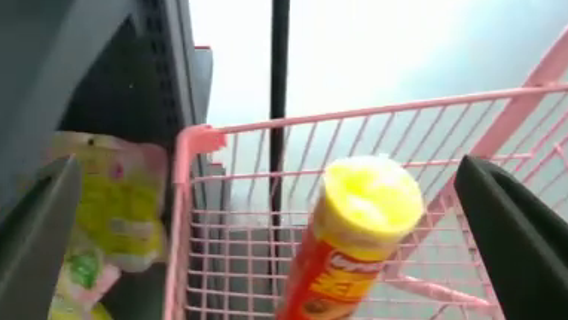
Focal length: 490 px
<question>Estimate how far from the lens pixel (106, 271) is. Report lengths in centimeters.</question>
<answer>Somewhere near 39.4cm.</answer>
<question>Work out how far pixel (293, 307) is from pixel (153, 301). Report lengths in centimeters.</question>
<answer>22.1cm or so.</answer>
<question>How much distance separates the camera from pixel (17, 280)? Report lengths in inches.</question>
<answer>Estimated at 3.2in.</answer>
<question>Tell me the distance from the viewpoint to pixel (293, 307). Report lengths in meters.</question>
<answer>It's about 0.411m away.</answer>
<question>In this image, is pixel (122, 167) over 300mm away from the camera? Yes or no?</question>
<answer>Yes.</answer>
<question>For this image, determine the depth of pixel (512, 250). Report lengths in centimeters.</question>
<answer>Its depth is about 10.2cm.</answer>
